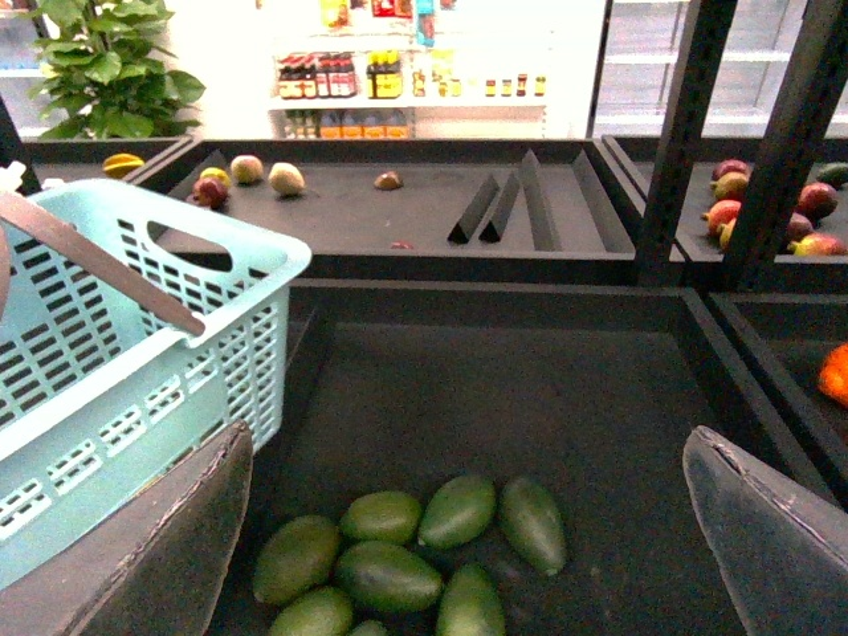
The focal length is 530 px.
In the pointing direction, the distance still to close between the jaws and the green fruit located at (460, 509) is 11.1 inches.
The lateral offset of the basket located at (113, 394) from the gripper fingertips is 7.4 inches left.
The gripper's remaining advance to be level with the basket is 6.5 inches.
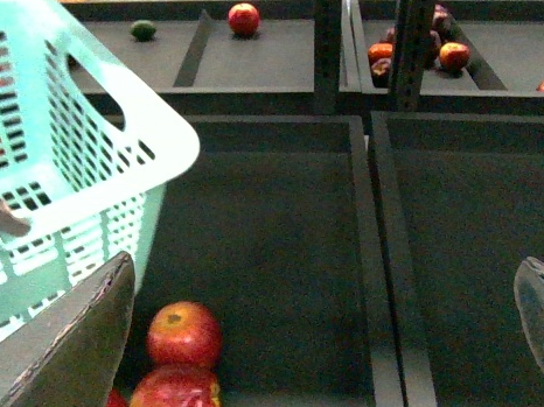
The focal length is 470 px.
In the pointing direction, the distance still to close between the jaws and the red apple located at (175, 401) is 7.5 inches.
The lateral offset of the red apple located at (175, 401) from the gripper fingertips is 4.5 inches left.
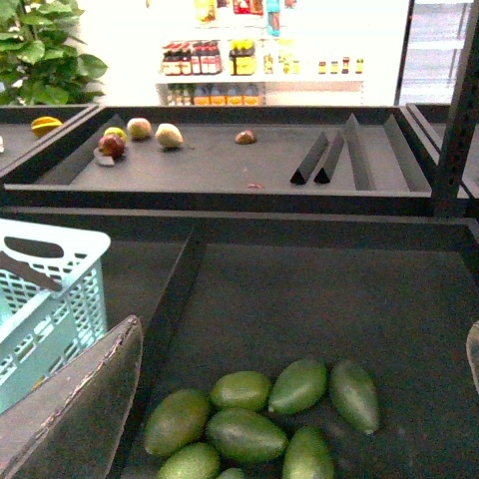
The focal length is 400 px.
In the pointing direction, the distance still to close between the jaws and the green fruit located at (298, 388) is 10.8 inches.
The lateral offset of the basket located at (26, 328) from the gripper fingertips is 10.6 inches left.
